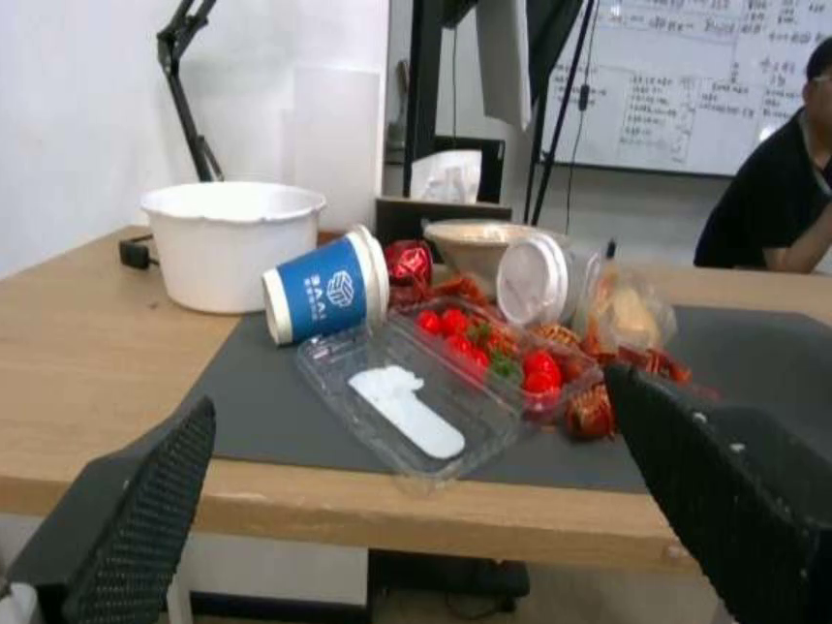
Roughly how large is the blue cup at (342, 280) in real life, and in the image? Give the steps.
Physical span ≈ 12.1 cm
Edge pixels: (264, 297), (387, 271)
Apparent span = √((387 − 264)² + (297 − 271)²) = 126 px
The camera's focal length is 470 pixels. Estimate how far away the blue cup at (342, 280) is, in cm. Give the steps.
Distance from the camera = focal length × physical span / apparent span = 470 × 12.1 / 126 = 45.1 cm
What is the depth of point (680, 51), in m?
2.355
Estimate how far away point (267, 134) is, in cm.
83.2
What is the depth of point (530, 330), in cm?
46.7
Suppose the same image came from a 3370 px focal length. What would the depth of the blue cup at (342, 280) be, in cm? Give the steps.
Distance from the camera = focal length × physical span / apparent span = 3370 × 12.1 / 126 = 323.6 cm
